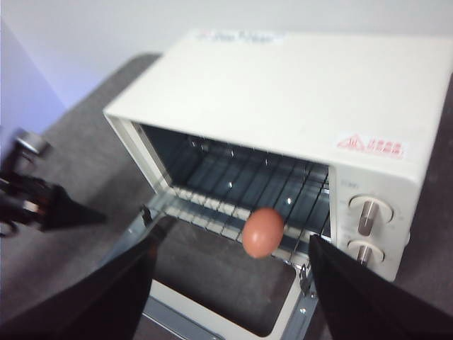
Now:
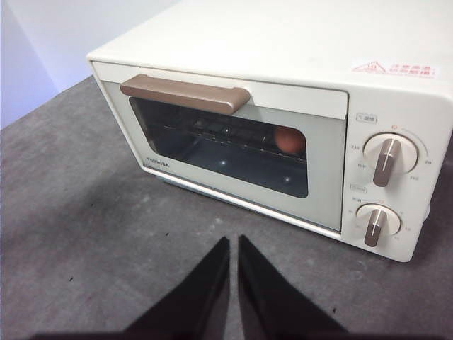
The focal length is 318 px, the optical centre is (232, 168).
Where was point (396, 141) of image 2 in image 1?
[374, 203]
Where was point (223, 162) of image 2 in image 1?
[229, 186]
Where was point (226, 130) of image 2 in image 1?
[229, 153]
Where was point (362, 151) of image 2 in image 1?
[348, 205]
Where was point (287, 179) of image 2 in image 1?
[290, 201]
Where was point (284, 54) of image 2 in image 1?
[279, 122]
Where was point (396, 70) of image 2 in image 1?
[373, 147]
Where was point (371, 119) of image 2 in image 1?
[354, 185]
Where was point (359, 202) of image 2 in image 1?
[349, 238]
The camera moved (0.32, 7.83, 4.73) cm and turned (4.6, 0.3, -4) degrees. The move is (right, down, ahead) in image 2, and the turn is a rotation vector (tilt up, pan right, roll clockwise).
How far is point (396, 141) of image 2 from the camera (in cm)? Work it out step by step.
Same point in image 1: (374, 203)
Lens distortion: small
Corrected for the turn = (374, 203) rotated by (-4.6, -0.3, 4) degrees = (370, 239)
Parallax in y = 239 − 141 = 98 px
Pixels from centre = 239 − 168 = 71 px
Depth = (focal length × move down − pixels from centre × move ahead) ÷ parallax = (318 × 7.83 − 71 × 4.73) ÷ 98 = (2489.94 − 335.83) ÷ 98 = 2154.11 ÷ 98 = 22.0 cm
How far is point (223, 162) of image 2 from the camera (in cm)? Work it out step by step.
Same point in image 1: (229, 186)
Lens distortion: small
Corrected for the turn = (229, 186) rotated by (-4.6, -0.3, 4) degrees = (225, 211)
Parallax in y = 211 − 162 = 49 px
Pixels from centre = 211 − 168 = 43 px
Depth = (focal length × move down − pixels from centre × move ahead) ÷ parallax = (318 × 7.83 − 43 × 4.73) ÷ 49 = (2489.94 − 203.39) ÷ 49 = 2286.55 ÷ 49 = 46.7 cm
